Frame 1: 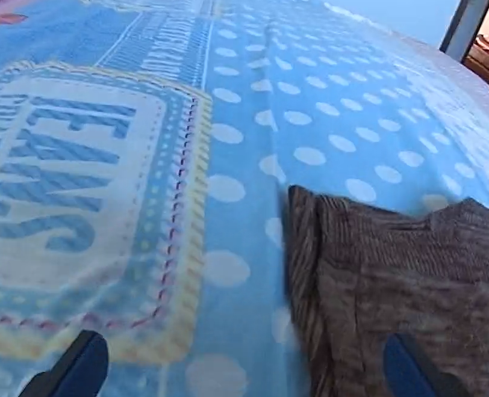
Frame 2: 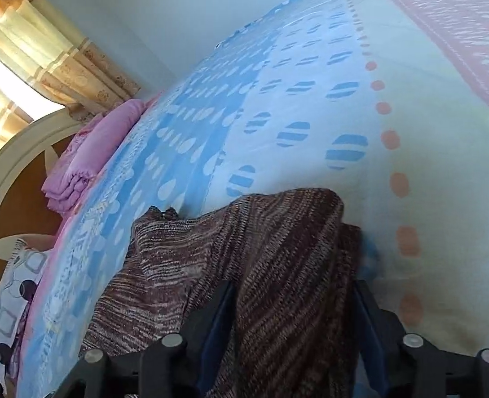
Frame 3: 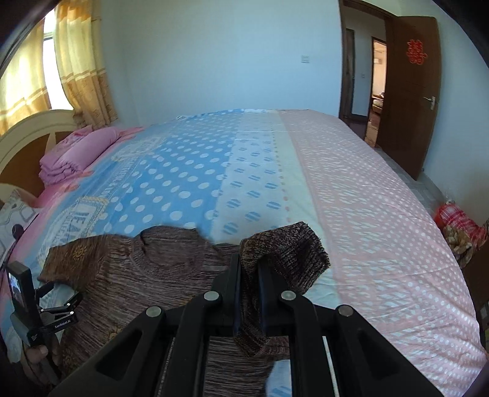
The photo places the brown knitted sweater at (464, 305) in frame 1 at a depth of 23.1 centimeters.
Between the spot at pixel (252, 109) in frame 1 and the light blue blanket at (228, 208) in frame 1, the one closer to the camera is the light blue blanket at (228, 208) in frame 1.
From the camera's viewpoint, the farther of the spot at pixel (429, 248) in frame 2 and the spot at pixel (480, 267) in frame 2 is the spot at pixel (429, 248) in frame 2.
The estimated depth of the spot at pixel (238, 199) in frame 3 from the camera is 43.9 centimeters.
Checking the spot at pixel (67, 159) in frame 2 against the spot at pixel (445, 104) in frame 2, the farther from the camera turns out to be the spot at pixel (67, 159) in frame 2.
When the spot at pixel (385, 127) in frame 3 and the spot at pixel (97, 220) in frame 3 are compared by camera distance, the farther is the spot at pixel (385, 127) in frame 3.
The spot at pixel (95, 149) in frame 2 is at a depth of 104.8 centimeters.
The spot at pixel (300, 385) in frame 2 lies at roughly 7.8 centimeters from the camera.
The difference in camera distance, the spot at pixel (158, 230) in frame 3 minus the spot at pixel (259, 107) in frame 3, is -148.9 centimeters.
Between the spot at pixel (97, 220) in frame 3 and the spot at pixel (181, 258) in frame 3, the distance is 33.9 centimeters.
